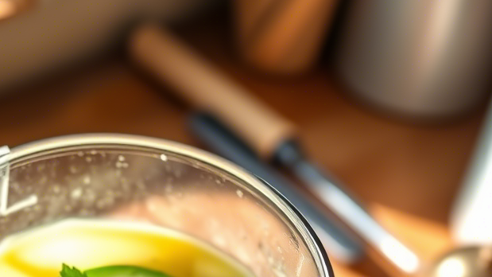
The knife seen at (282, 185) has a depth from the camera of 33.9 in.
